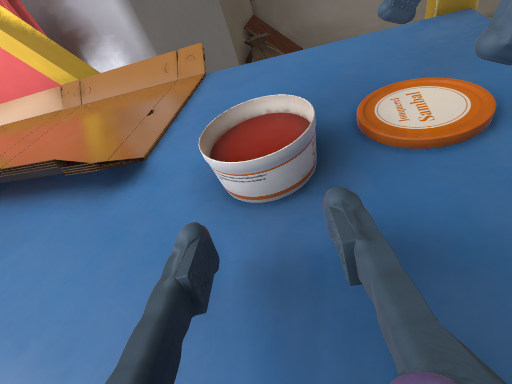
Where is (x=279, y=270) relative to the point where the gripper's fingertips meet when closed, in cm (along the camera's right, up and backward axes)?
(0.8, -2.7, -2.0)

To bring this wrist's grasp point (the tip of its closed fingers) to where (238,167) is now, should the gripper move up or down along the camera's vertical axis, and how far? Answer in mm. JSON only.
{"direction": "up", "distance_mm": 37}

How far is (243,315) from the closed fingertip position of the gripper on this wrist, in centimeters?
5.0

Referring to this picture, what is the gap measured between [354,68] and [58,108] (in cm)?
64.2

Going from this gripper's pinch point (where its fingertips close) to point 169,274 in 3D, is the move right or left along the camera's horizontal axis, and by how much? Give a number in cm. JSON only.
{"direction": "left", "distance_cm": 4.3}

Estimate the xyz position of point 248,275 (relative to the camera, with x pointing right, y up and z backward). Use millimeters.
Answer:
(-5, -52, -158)

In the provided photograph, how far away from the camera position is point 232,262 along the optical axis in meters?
0.168

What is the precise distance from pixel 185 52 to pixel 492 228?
1.702 feet

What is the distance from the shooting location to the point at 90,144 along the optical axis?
14.95 inches

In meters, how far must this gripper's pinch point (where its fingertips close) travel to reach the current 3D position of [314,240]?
0.043

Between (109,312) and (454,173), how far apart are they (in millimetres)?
244

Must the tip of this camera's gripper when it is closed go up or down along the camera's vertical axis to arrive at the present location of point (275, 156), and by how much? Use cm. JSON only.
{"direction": "up", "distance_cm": 4.3}

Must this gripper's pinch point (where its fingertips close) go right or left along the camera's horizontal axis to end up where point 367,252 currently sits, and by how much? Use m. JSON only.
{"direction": "right", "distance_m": 0.031}

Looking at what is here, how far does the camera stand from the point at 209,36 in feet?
3.718

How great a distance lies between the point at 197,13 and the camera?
1046 millimetres

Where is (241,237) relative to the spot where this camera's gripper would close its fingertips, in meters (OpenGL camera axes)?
(-0.017, -0.012, -0.046)

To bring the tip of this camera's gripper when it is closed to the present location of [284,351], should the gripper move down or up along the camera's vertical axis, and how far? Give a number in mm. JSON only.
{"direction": "down", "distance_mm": 56}

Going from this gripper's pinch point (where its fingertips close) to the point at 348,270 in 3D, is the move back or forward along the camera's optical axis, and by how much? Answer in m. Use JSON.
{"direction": "back", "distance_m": 0.037}

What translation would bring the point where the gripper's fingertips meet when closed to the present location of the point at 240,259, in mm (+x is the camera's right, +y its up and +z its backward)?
(-16, -24, -33)

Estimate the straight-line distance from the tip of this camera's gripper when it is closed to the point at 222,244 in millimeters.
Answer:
58
